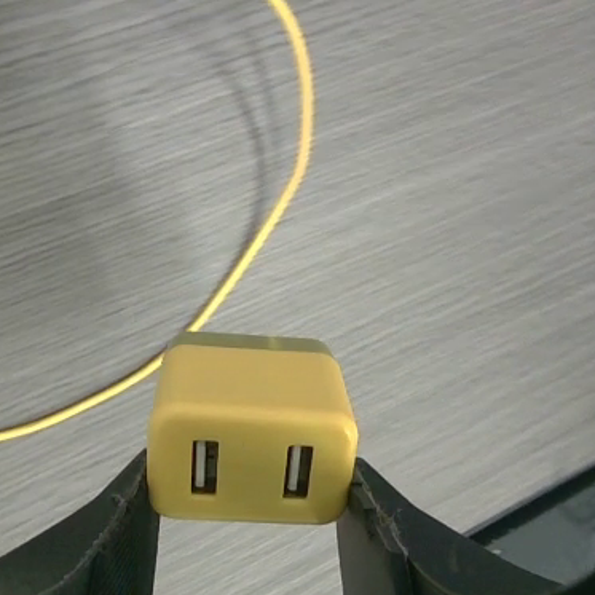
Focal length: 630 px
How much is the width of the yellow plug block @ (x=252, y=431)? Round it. 4cm
